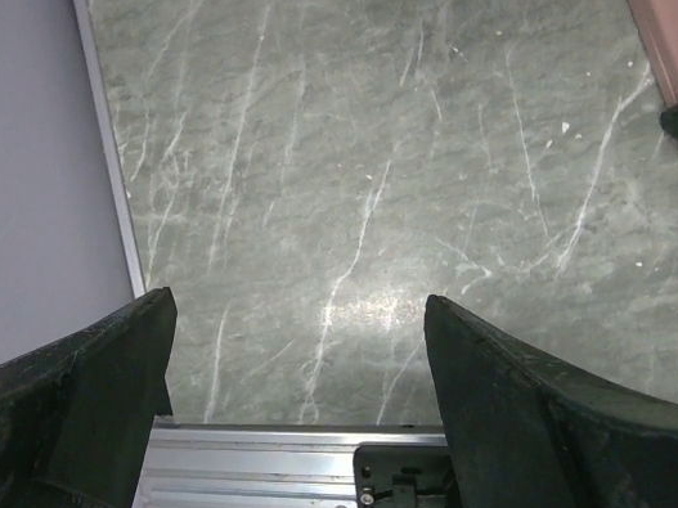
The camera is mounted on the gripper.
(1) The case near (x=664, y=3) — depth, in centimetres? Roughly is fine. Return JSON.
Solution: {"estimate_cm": 29}
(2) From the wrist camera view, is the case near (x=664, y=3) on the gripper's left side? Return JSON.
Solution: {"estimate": false}
